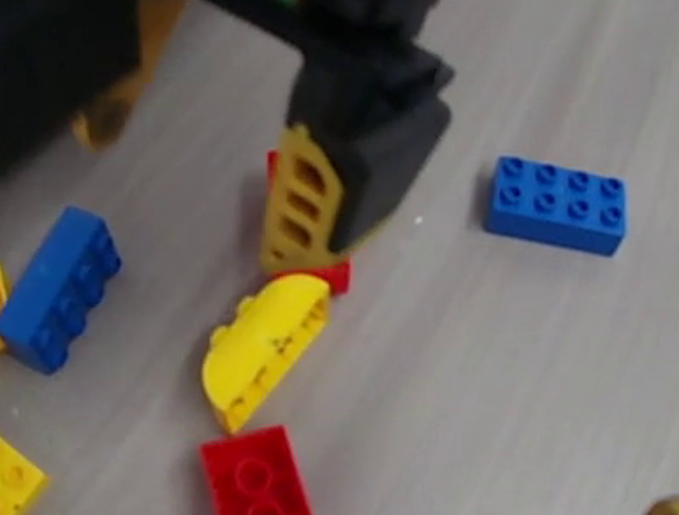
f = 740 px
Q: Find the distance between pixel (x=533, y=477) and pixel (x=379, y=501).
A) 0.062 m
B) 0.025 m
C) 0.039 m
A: A) 0.062 m
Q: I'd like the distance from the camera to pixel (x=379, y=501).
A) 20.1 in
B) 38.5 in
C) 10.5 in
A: C) 10.5 in
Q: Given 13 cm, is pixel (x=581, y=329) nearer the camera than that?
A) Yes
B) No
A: B) No
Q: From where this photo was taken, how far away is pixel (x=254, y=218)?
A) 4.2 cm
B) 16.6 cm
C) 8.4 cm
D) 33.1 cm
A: D) 33.1 cm
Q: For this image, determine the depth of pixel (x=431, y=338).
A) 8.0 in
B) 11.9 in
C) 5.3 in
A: B) 11.9 in
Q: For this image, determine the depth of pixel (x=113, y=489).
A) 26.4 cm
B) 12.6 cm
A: A) 26.4 cm
